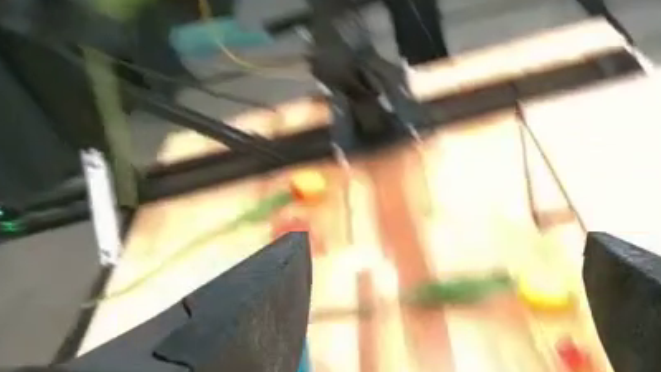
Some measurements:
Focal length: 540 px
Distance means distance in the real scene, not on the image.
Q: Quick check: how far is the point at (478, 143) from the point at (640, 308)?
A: 0.641 meters
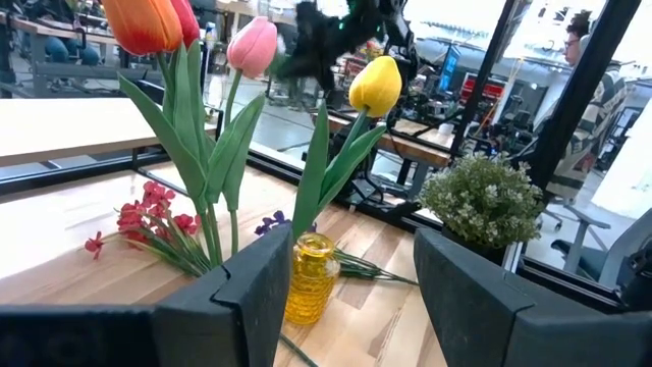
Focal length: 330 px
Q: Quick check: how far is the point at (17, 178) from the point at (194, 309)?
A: 0.658 meters
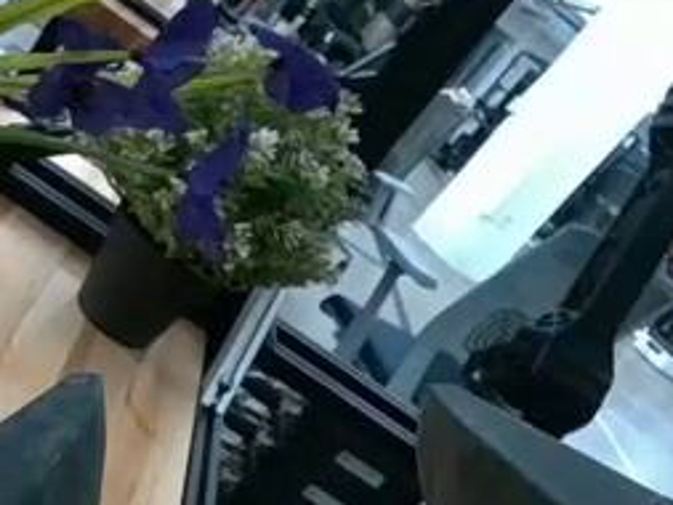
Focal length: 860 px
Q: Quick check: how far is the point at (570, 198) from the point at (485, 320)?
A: 3.187 meters
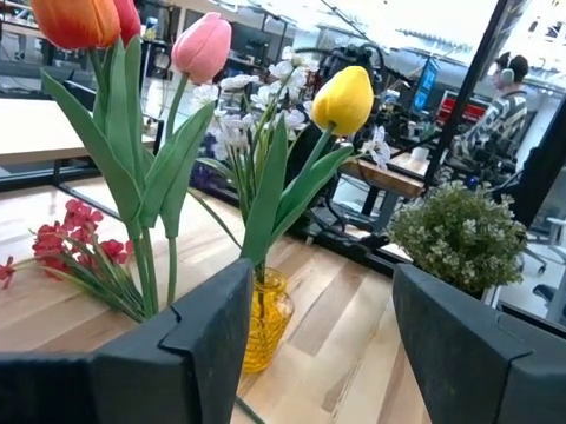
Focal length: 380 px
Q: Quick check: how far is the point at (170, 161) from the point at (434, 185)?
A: 1.670 meters
